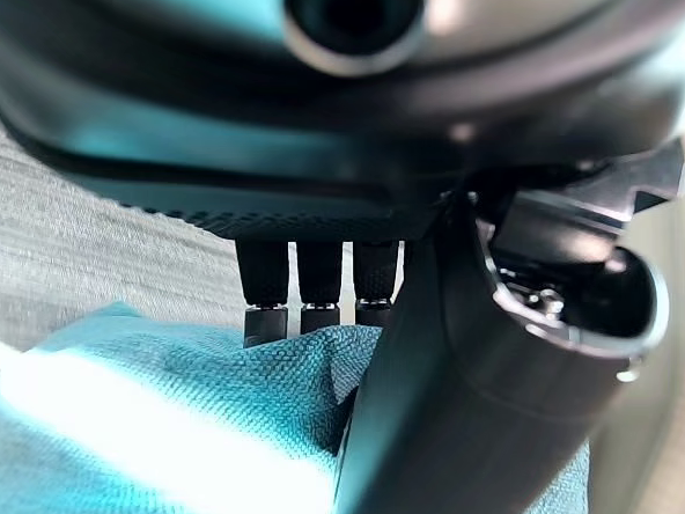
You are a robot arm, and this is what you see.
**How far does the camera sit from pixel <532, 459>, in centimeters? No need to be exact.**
6 cm.

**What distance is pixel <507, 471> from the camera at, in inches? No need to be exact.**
3 in.

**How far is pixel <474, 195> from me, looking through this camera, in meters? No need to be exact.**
0.07 m.

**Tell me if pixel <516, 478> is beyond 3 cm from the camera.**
Yes.

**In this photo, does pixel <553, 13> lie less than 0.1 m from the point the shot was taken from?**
Yes.

